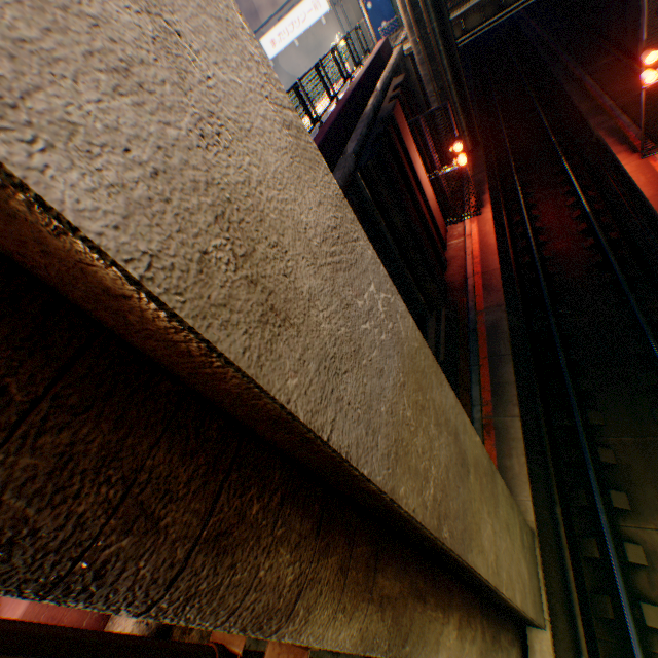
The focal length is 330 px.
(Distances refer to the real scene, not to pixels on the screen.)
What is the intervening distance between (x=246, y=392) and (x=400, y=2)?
21.3 metres

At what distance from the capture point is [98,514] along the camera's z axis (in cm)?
110

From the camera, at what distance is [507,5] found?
57.4ft

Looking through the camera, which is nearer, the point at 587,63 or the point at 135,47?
the point at 135,47

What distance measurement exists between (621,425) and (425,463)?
8.77 meters

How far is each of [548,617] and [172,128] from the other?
912cm

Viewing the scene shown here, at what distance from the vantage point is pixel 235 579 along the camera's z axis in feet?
4.89

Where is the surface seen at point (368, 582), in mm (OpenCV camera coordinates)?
(275, 1763, 2289)

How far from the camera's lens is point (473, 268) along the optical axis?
12836 mm

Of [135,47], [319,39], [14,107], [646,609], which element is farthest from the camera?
[319,39]

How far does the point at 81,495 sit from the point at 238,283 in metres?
0.87

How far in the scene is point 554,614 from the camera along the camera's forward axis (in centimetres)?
637

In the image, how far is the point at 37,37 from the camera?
847mm

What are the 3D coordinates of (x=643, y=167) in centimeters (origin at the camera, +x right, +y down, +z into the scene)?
(1117, -576, 1170)

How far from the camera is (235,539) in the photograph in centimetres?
150

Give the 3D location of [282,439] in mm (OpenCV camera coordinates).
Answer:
(-237, 561, 1670)

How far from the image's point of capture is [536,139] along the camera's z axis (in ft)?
62.0

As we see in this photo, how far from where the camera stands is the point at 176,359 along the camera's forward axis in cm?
127

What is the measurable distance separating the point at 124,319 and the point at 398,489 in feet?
5.95

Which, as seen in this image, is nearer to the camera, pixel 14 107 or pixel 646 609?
pixel 14 107

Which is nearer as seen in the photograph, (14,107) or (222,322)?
(14,107)

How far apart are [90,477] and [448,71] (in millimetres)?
22042

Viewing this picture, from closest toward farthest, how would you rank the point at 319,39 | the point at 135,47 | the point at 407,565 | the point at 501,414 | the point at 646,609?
1. the point at 135,47
2. the point at 407,565
3. the point at 646,609
4. the point at 501,414
5. the point at 319,39
